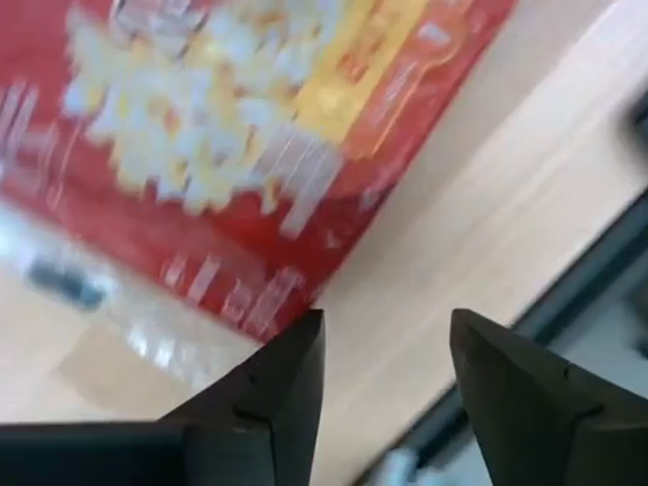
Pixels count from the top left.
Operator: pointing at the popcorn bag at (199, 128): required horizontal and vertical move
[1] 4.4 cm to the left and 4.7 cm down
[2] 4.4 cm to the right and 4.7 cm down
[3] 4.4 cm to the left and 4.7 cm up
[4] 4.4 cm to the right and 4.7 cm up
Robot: 3
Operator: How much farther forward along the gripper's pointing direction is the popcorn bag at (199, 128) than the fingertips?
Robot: 0.7 cm
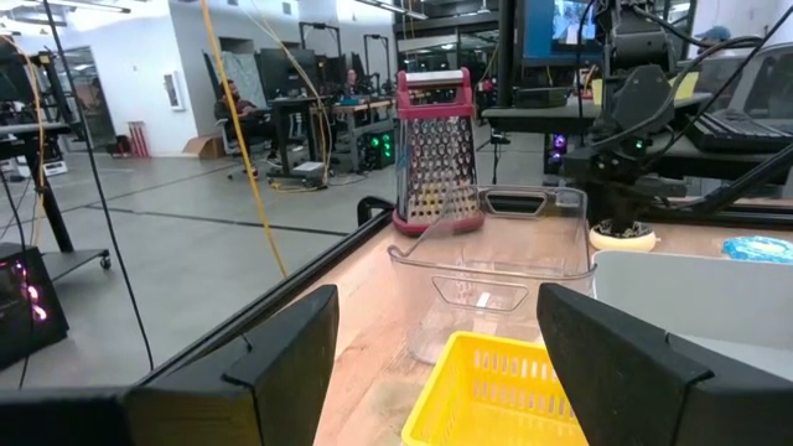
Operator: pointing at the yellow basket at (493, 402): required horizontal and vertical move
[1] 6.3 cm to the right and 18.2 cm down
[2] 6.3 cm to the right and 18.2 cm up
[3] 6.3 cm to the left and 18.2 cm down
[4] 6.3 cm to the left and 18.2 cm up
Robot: 1
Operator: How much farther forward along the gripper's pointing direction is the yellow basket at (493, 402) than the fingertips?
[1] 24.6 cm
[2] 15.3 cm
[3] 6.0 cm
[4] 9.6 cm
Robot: 2
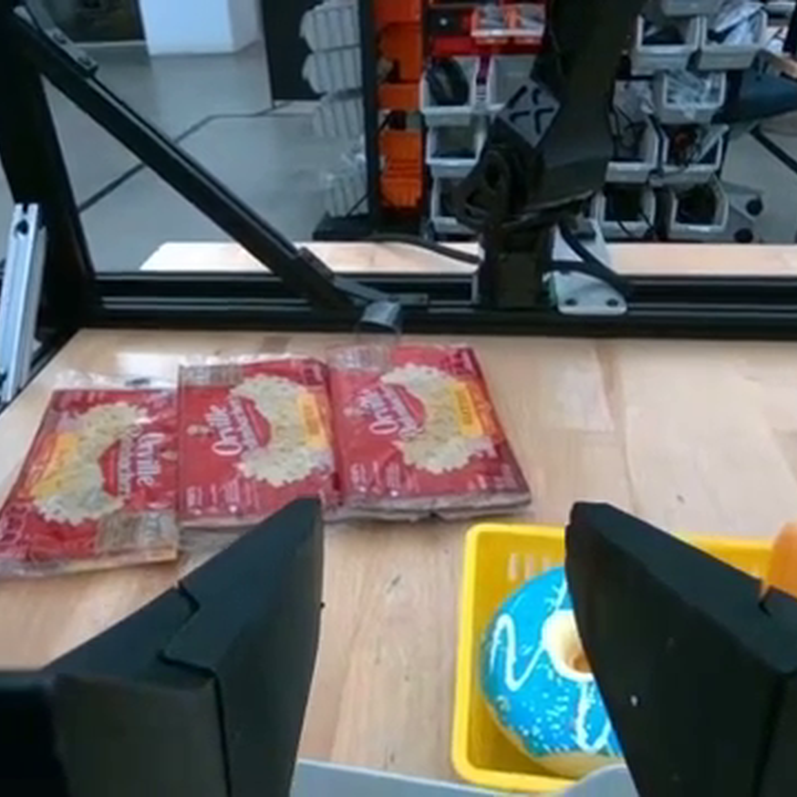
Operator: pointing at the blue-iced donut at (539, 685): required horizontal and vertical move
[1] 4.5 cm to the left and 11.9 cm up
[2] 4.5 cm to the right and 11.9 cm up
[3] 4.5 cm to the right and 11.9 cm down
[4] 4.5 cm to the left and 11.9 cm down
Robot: 3
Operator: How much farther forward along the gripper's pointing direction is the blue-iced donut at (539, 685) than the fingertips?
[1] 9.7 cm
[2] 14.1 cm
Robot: 1
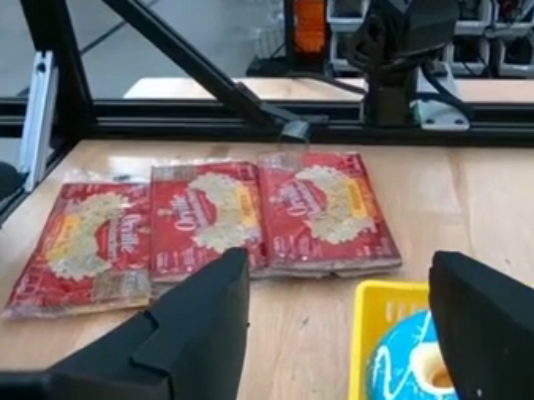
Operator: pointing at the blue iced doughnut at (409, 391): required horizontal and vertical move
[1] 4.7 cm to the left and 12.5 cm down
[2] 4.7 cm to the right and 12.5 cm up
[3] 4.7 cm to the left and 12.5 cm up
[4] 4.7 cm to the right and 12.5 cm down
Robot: 4
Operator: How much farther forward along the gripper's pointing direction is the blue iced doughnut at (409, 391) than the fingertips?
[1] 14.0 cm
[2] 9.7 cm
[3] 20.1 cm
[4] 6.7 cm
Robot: 2
